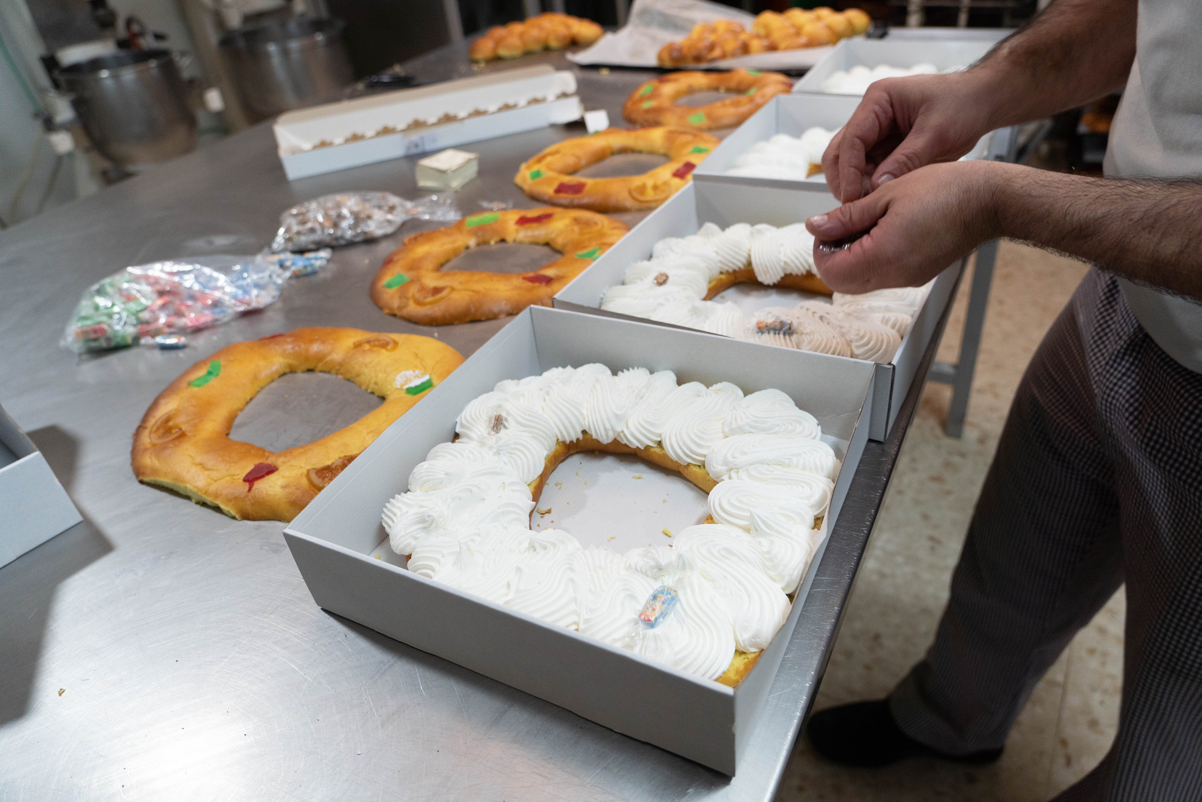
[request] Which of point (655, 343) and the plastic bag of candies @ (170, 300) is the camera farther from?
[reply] The plastic bag of candies @ (170, 300).
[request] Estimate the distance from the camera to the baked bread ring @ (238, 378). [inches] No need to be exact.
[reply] 34 in.
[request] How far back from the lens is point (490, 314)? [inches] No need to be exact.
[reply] 36 in.
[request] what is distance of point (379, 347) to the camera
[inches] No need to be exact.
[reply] 34 in.
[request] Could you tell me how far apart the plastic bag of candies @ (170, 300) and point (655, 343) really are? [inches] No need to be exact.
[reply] 22 in.
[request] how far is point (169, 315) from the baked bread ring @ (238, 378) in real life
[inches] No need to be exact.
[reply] 7 in.
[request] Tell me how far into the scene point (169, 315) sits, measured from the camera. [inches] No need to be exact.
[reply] 37 in.
